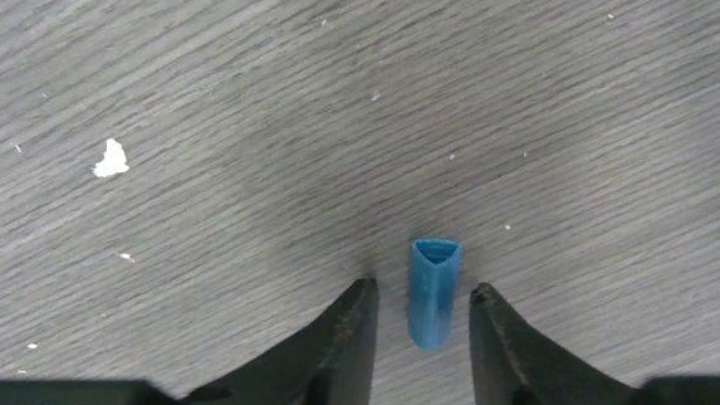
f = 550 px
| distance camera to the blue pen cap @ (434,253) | 14.2 centimetres. |
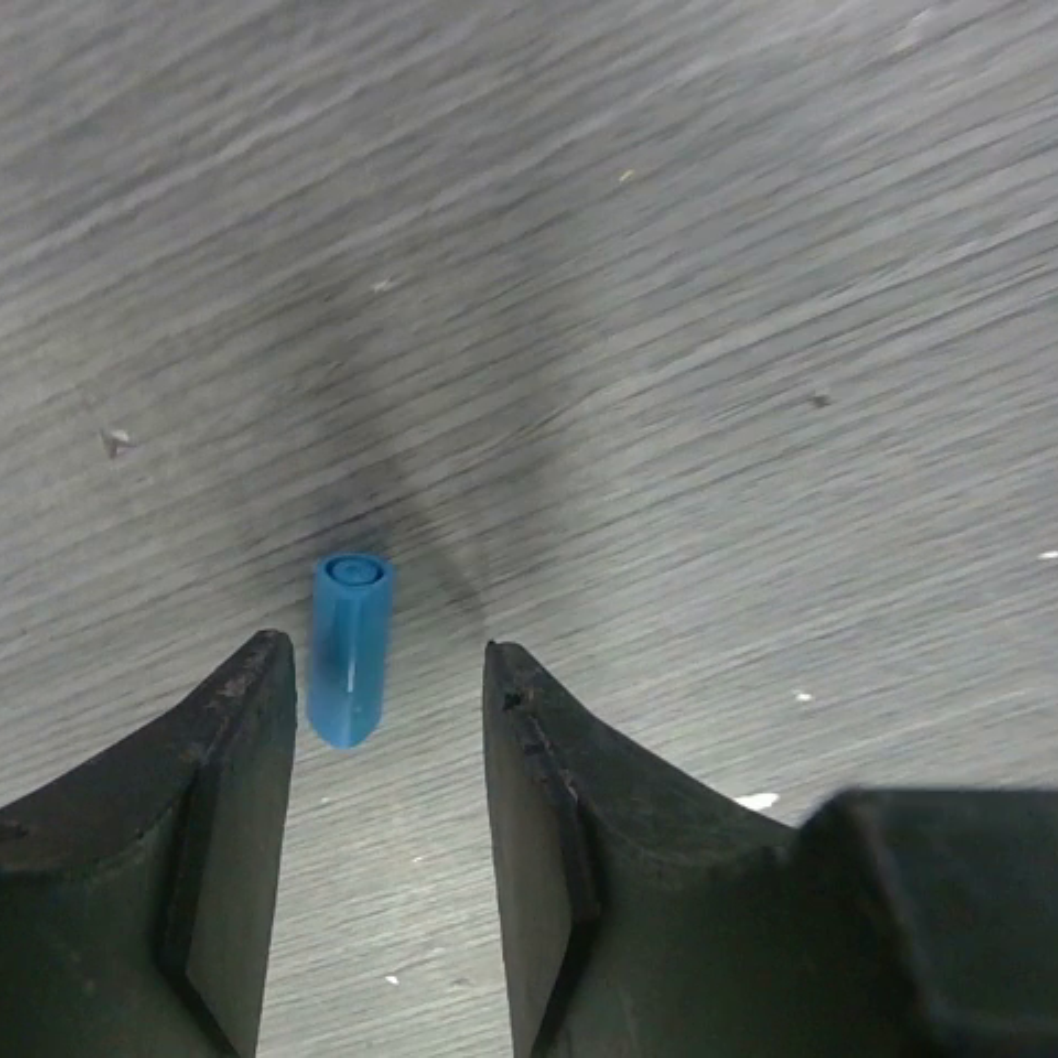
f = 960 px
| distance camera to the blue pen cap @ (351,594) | 14.5 centimetres. |
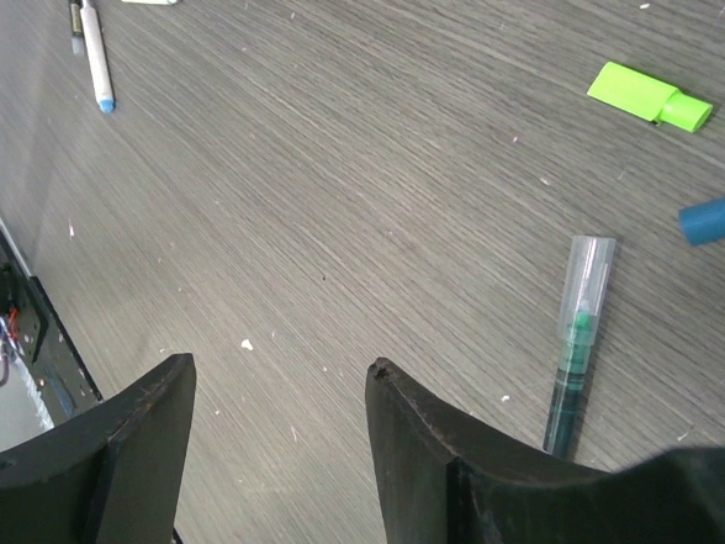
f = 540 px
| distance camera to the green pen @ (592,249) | 19.5 centimetres. |
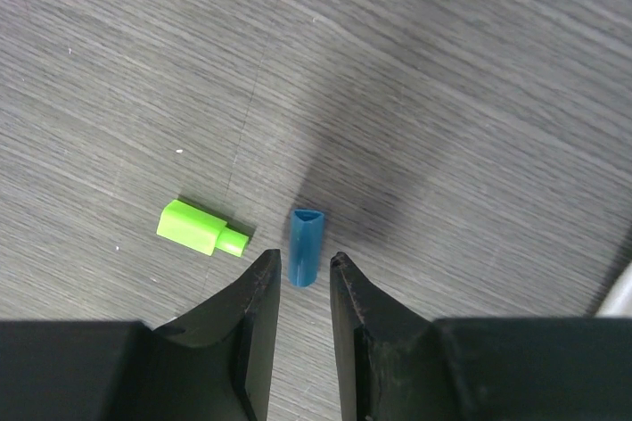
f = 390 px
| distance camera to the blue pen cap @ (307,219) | 15.2 centimetres. |
